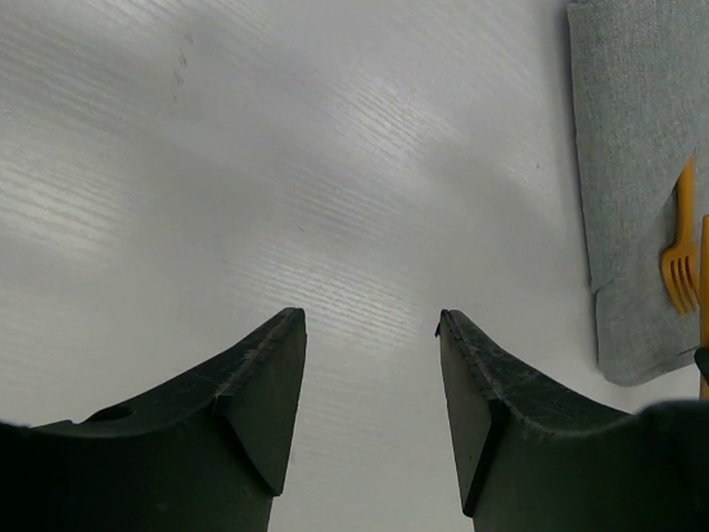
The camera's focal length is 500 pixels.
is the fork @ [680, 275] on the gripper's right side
Yes
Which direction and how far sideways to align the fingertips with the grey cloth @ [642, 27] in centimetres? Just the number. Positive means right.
+12.0
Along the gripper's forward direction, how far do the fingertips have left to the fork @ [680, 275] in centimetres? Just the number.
11.6
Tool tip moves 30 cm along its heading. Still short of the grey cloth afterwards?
No
